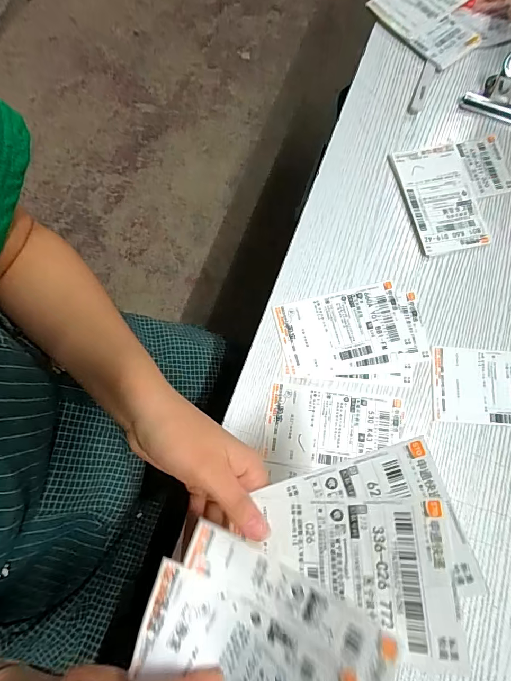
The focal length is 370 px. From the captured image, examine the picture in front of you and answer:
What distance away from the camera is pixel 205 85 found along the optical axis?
4.269 ft

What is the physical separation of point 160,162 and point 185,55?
0.436 meters

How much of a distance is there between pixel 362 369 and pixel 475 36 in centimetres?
46.2

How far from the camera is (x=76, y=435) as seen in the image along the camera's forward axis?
1.212 ft

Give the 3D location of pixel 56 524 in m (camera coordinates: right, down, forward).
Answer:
(-0.193, 0.180, 0.361)

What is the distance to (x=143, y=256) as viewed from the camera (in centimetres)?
114.5

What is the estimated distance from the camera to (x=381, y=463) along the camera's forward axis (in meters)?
0.205

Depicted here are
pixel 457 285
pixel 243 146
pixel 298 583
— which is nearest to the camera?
pixel 298 583

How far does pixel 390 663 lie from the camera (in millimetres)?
164

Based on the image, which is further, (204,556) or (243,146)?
(243,146)

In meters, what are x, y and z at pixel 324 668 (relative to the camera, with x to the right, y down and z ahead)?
(0.035, 0.167, 0.178)

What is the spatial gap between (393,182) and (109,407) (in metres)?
0.384

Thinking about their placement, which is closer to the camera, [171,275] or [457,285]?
[457,285]

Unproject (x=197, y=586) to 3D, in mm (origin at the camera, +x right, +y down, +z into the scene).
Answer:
(-35, 152, 223)

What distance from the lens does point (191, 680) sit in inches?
8.07

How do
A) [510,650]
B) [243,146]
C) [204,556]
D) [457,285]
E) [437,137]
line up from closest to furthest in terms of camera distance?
[204,556], [510,650], [457,285], [437,137], [243,146]

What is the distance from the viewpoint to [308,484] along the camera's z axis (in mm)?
221

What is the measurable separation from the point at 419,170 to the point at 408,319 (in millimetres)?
178

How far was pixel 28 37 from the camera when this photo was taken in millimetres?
1400

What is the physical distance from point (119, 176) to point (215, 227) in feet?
1.117

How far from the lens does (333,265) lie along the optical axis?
0.397m

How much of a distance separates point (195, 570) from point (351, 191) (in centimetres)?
39.8

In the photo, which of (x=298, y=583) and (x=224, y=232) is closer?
(x=298, y=583)
